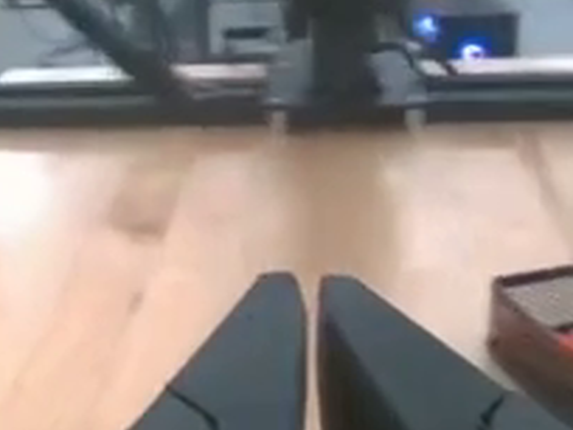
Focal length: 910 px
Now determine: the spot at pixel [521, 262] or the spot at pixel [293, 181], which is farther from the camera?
The farther one is the spot at pixel [293, 181].
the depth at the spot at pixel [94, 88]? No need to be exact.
It's 789 mm away.
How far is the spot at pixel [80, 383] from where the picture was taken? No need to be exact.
I'd estimate 421 mm.
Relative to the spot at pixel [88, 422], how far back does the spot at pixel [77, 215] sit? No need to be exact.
About 200 mm further away.
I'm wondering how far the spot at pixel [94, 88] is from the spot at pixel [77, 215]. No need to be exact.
226 mm or so.
